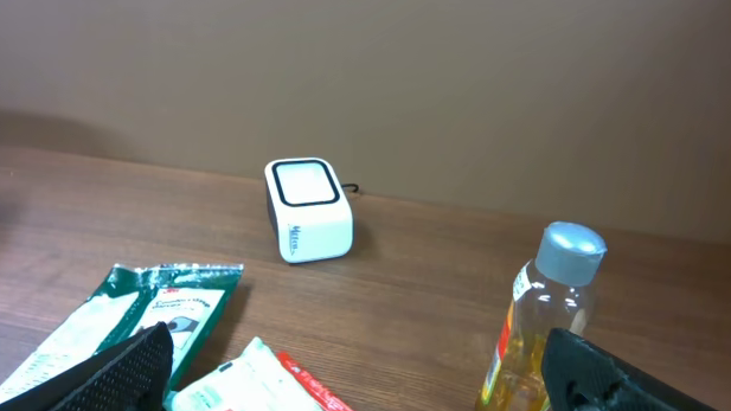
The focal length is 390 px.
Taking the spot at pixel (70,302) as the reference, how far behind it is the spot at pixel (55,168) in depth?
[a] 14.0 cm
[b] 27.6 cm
b
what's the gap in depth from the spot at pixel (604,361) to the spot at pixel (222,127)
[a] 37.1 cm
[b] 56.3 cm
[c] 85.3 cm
b
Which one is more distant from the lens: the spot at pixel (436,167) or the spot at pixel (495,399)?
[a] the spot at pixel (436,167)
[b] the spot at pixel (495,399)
a
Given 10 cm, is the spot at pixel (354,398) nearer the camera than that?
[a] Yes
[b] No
b
